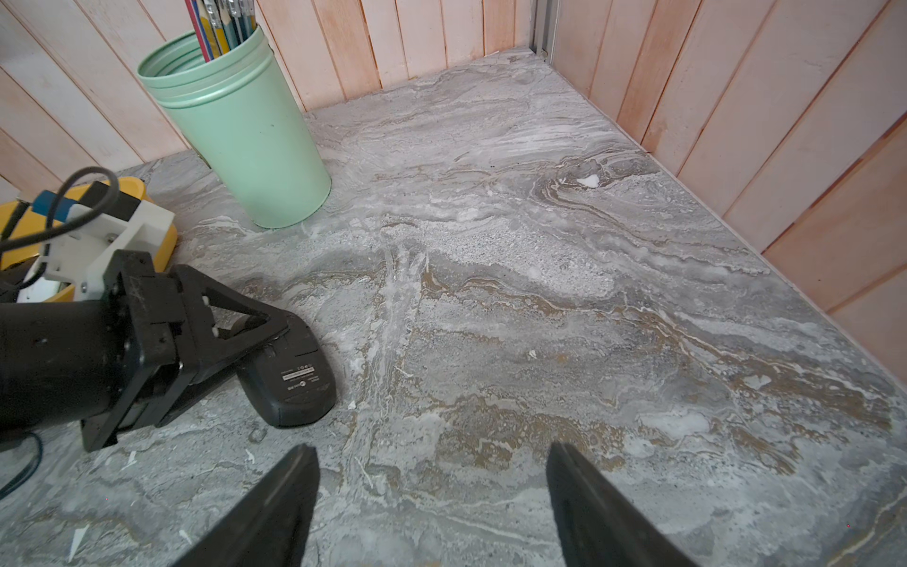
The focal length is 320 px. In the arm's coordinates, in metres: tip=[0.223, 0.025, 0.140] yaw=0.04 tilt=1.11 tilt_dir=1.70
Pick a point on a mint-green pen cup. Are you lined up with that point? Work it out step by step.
Mint-green pen cup: at (228, 101)
Spot straight below the gripper: (475, 497)
Error right in the image ≈ -0.181 m
Error up in the image ≈ 0.260 m
Image right, in the arm's axes = (cos(yaw), sin(yaw)) = (cos(0.04), sin(0.04)) = (0.999, 0.040)
Image up, in the arm's axes = (-sin(yaw), cos(yaw)) = (-0.040, 0.999)
Move = error right · image right + error up · image up = -0.181 · (0.999, 0.040) + 0.260 · (-0.040, 0.999) = (-0.191, 0.253) m
Goal = tip + move = (0.223, 0.025) + (-0.191, 0.253) = (0.032, 0.278) m
Distance to move = √((-0.191)² + 0.253²) = 0.317 m
Lined up (within 0.02 m)? 0.317 ≥ 0.02, so no
